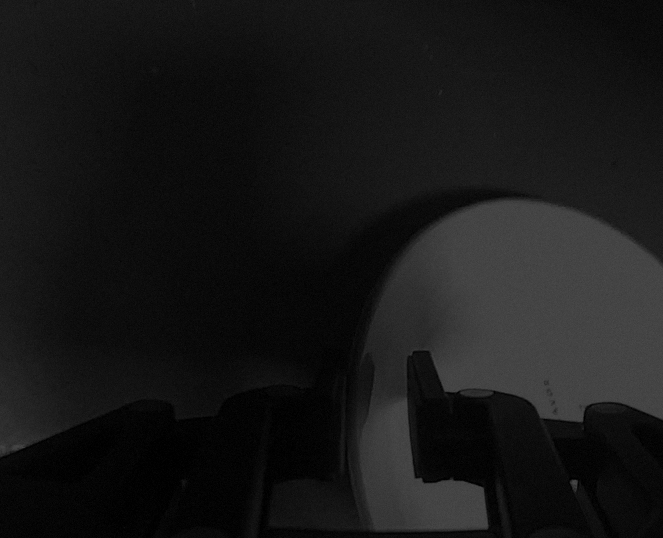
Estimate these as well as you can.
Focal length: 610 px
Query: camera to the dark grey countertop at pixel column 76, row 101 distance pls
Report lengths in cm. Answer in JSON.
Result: {"value_cm": 16.8}
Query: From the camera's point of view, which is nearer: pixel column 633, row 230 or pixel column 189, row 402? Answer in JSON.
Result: {"value": "pixel column 189, row 402"}
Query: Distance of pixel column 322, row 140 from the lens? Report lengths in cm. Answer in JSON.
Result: {"value_cm": 19.9}
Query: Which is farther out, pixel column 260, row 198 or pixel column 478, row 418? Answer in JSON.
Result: {"value": "pixel column 260, row 198"}
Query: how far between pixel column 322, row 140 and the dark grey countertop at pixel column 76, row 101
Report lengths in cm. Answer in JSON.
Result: {"value_cm": 8.1}
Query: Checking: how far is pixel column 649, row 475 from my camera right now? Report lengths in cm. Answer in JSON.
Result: {"value_cm": 7.0}
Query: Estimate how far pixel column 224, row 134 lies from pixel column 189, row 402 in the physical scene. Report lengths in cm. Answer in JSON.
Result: {"value_cm": 8.3}
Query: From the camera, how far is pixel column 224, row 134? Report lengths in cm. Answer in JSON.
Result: {"value_cm": 18.6}
